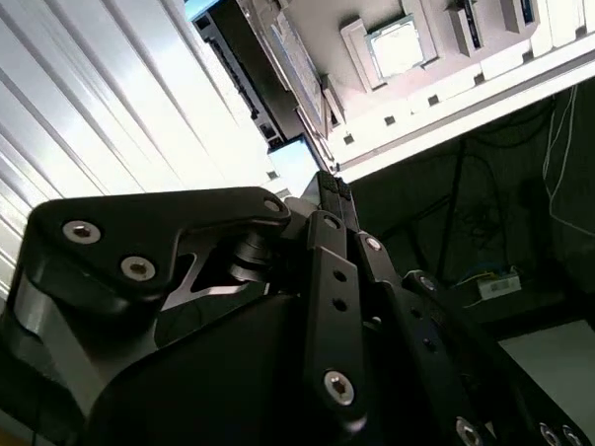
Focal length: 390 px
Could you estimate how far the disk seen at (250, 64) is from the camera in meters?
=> 0.18
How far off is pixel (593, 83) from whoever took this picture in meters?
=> 1.13
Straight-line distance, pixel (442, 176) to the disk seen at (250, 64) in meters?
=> 1.22
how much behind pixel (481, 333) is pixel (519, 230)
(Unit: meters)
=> 1.29
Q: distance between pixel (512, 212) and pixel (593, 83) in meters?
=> 0.46
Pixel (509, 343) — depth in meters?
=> 1.64
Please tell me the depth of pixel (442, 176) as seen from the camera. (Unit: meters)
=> 1.29
